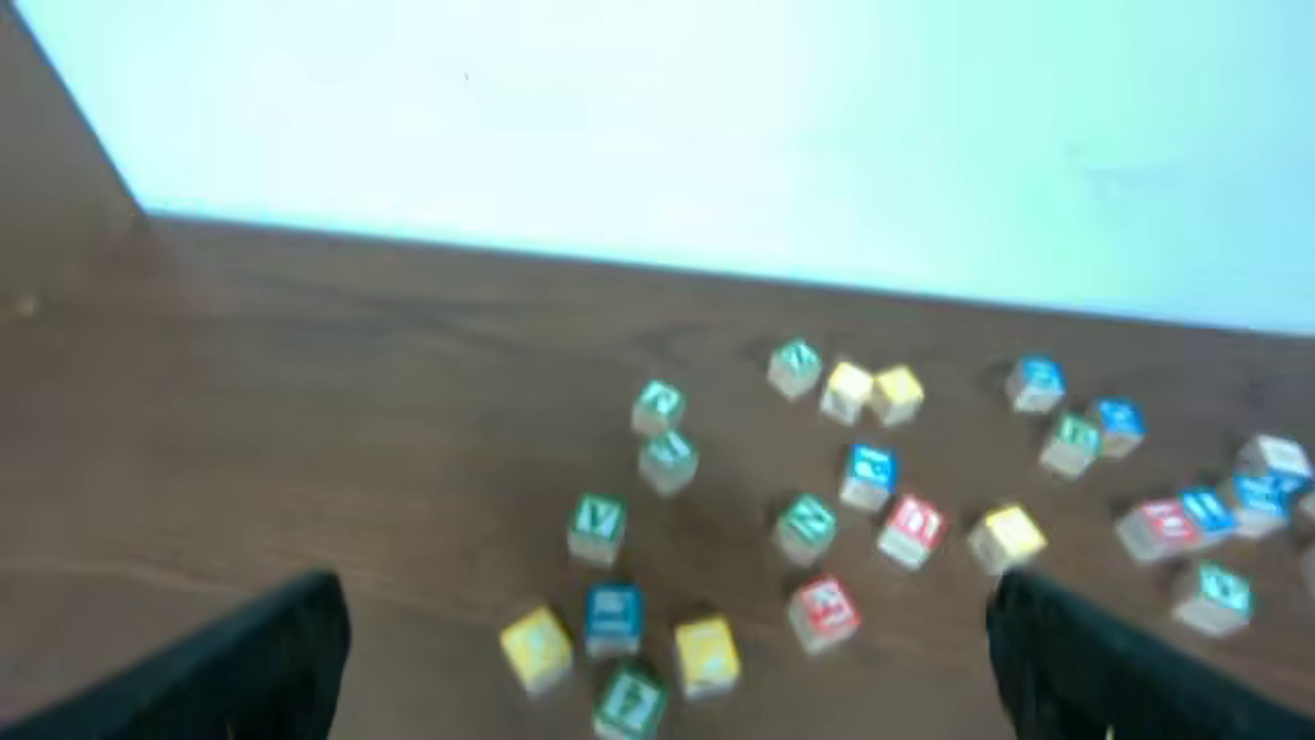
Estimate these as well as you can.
(1) Check whether the blue cube at (613, 605) measures more than 1 cm from side to side.
Solution: Yes
(2) Check whether the yellow cube at (705, 646) measures more than 7 cm from side to side.
Solution: No
